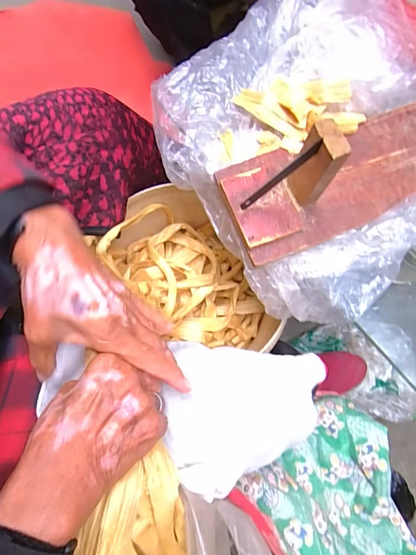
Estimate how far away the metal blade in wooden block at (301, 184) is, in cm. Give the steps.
Endpoints: (328, 119), (244, 210)
Actual size ≈ 11.8 cm
Apparent size = √((328 − 244)² + (210 − 119)²) = 124 px
Focal length ≈ 340 px
Distance from the camera = focal length × actual size ÷ apparent size = 340 × 11.8 ÷ 124 = 32.4 cm
